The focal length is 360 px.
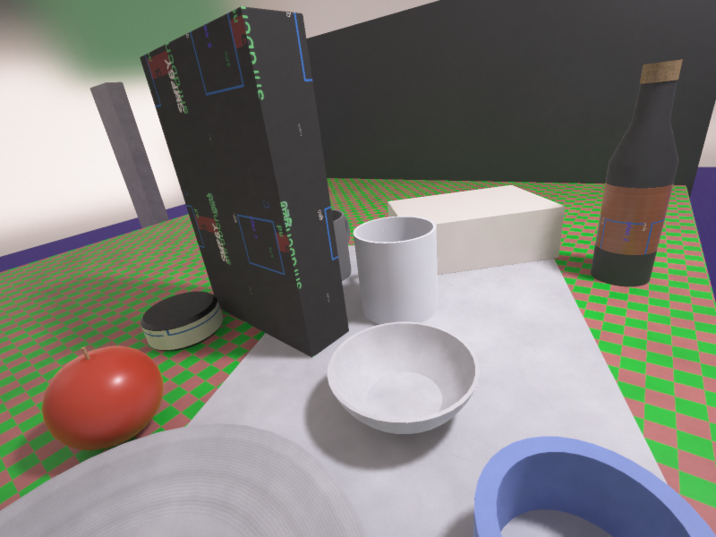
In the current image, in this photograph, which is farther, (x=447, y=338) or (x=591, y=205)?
(x=591, y=205)

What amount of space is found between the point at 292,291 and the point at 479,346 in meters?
0.19

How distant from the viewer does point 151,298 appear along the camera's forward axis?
0.54 meters

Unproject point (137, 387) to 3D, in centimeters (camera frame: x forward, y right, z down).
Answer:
(27.4, -16.8, 9.1)

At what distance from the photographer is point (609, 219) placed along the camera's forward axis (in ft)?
1.34

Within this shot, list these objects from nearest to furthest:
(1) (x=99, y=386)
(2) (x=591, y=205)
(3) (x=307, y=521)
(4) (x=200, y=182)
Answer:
(3) (x=307, y=521), (1) (x=99, y=386), (4) (x=200, y=182), (2) (x=591, y=205)

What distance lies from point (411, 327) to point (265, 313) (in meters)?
0.16

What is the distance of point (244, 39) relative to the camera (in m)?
0.25

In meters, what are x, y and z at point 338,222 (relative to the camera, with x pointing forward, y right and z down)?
(0.490, -0.026, -0.063)

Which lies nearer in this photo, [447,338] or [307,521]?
[307,521]

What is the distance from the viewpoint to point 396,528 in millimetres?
210

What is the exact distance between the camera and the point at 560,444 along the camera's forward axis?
0.19 m

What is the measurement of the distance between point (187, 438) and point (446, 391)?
19.9 cm

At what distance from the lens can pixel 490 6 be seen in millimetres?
828

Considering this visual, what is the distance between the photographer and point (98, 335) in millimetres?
456

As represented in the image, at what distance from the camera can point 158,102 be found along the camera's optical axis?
374 mm

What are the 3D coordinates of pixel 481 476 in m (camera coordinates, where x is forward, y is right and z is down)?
(0.183, 0.063, 0.105)

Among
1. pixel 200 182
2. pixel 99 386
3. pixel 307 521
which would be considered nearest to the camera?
pixel 307 521

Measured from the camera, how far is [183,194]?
42.0cm

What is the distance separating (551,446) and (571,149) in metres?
0.85

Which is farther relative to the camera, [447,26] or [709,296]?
[447,26]

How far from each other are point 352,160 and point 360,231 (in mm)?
869

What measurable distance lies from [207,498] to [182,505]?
0.02 m
